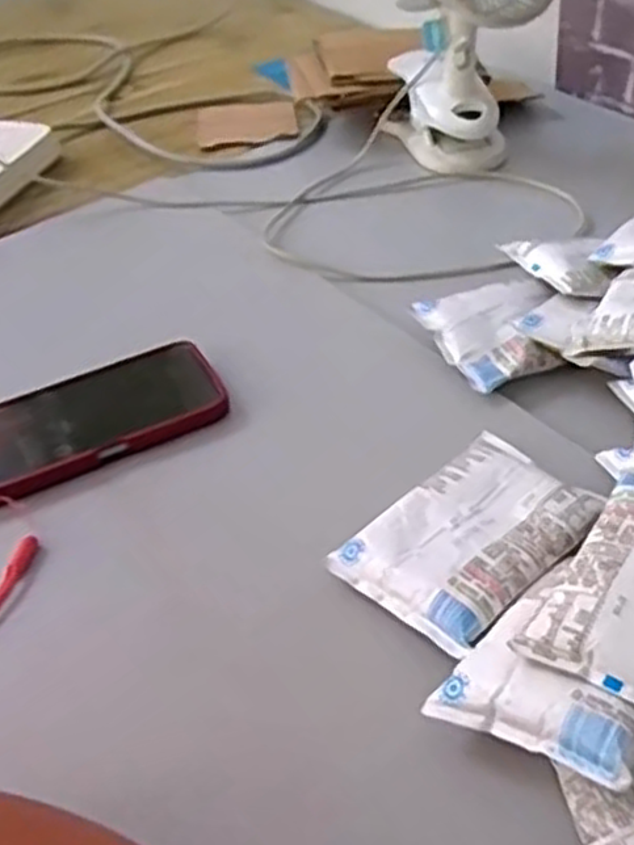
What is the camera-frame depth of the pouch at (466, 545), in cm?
48.6
